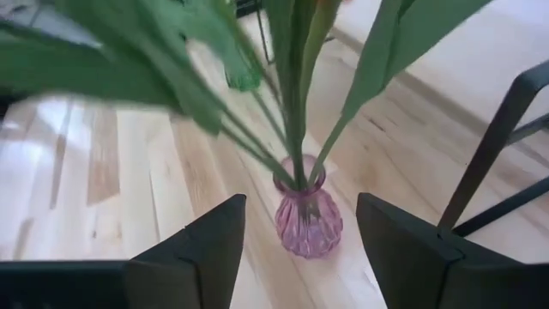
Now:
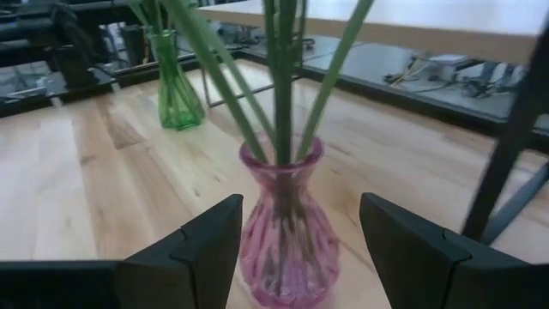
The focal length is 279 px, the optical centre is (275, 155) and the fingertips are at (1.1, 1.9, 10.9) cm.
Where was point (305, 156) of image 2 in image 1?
[314, 183]
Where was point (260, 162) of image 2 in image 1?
[284, 188]
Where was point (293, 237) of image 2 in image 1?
[307, 224]
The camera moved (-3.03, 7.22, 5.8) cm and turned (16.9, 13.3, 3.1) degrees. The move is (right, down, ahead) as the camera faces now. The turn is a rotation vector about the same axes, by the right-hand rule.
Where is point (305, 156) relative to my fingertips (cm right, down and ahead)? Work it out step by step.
In image 1: (314, 183)
Lens distortion: small
Corrected for the turn = (314, 183) rotated by (-16.9, -13.3, -3.1) degrees = (253, 271)
Disparity in y = 271 − 156 = 115 px
Pixels from centre = 271 − 155 = 116 px
Depth = (focal length × move down − pixels from centre × move ahead) / disparity = (279 × 7.22 − 116 × 5.8) / 115 = (2014.38 − 672.8) / 115 = 1341.58 / 115 = 11.7 cm
Right of the camera = (x − centre x) × depth / focal length = (305 − 275) × 11.7 / 279 = 1.3 cm
Down from the camera = (y − centre y) × depth / focal length = (156 − 155) × 11.7 / 279 = 0.0 cm
From the fingertips = (right, down, depth) − fingertips = (1.3, 0.0, 11.7) − (1.1, 1.9, 10.9) = (0.2, -1.9, 0.8) cm
If I closed now, would that point be between the fingertips? maybe
